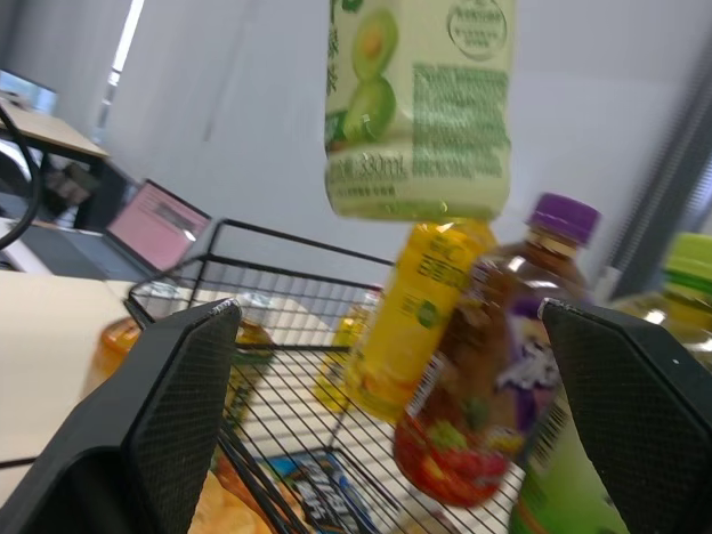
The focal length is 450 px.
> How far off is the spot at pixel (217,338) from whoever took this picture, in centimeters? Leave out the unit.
8.7
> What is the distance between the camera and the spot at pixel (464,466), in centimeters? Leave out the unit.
20.5
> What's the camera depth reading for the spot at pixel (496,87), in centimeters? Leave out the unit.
15.9
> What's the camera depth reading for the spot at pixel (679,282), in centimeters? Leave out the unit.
16.6
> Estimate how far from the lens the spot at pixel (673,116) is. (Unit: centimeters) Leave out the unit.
66.1
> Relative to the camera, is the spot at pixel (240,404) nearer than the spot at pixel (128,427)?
No
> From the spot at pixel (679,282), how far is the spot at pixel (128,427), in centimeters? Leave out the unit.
18.7
